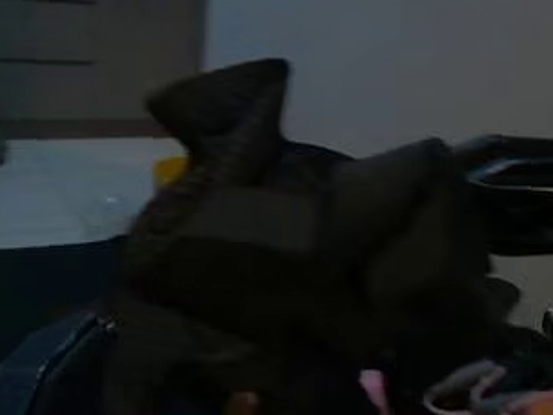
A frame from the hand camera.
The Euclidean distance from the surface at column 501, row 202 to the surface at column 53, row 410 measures 14.3 centimetres.
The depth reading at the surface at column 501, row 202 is 19.3 centimetres.
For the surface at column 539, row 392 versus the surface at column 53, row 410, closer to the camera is the surface at column 53, row 410.
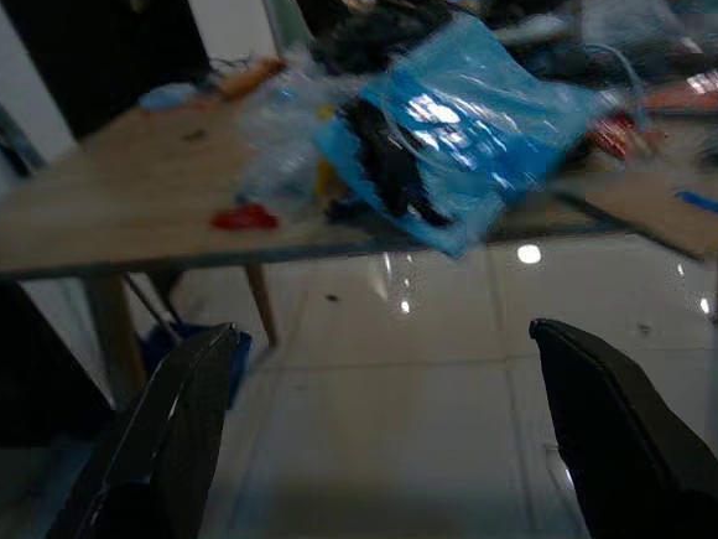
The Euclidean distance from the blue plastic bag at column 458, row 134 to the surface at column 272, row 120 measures 18.2 centimetres.
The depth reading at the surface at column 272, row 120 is 45.9 centimetres.
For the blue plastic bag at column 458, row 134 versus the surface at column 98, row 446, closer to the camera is the surface at column 98, row 446.
